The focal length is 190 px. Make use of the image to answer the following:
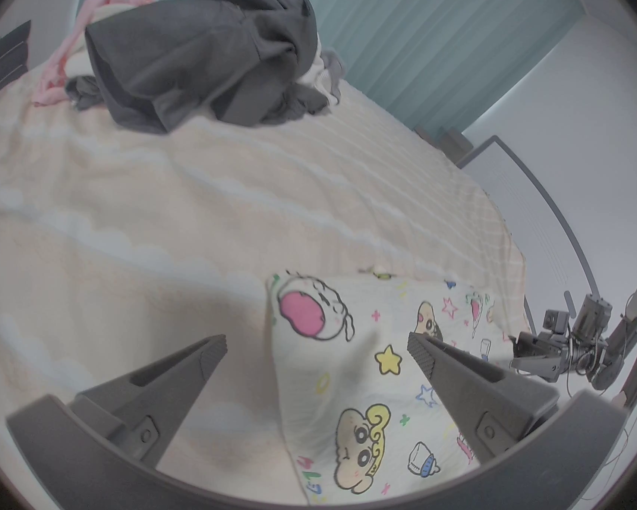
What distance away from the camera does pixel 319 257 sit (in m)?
0.162

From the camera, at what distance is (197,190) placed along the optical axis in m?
0.127

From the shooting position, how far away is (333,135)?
12.05 inches

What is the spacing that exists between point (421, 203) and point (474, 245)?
1.013ft

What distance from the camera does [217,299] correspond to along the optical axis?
0.348 ft

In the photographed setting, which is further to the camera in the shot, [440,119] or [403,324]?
[440,119]

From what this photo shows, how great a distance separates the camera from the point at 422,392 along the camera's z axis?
12.1cm

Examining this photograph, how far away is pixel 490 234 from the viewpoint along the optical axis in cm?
67.4

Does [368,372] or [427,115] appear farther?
[427,115]

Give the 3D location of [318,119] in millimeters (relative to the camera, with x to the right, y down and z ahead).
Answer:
(0, -254, 313)

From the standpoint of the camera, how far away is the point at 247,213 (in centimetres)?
14.3

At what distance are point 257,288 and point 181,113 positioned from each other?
7.21 inches

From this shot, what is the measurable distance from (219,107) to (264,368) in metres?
0.251

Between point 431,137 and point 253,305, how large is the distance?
2.001 meters

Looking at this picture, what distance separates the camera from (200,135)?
0.151m

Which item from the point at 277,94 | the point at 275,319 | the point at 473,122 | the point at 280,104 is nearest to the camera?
the point at 275,319

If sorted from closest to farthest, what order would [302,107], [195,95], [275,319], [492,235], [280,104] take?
1. [275,319]
2. [195,95]
3. [280,104]
4. [302,107]
5. [492,235]

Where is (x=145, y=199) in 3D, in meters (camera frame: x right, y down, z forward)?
(-0.119, -0.037, 0.101)

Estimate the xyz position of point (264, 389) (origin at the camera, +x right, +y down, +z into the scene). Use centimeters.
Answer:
(-3.1, 7.8, 9.7)

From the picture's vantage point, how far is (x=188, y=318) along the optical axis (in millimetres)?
93

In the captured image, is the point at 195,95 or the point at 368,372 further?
the point at 195,95

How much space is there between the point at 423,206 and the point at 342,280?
1.126ft

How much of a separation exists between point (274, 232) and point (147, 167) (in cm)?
11.5
